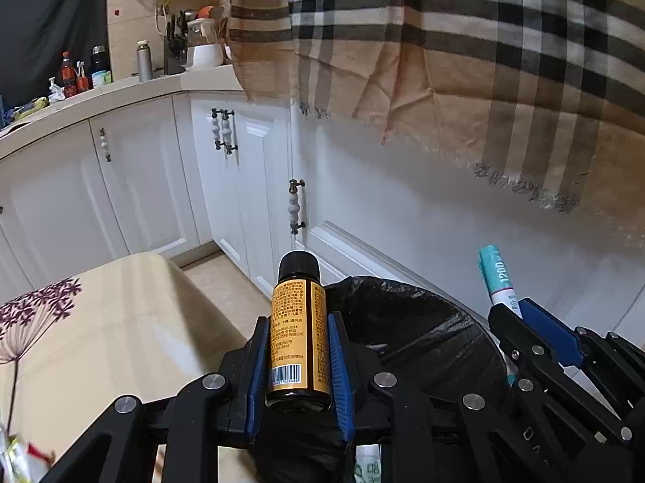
Would you mind estimating how wide the small brown bottle at pixel 298,381 is? -> 21 millimeters.
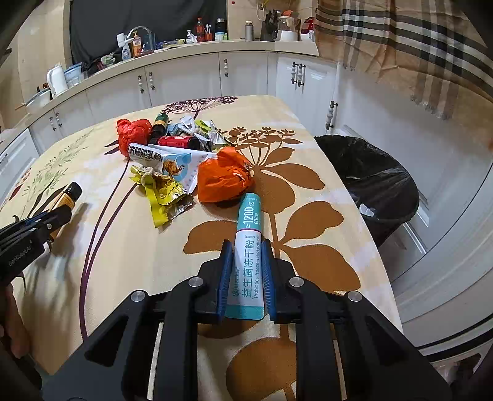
Would you mind estimating how wide the orange plastic bag at pixel 225,177 is? -> 41 millimeters.
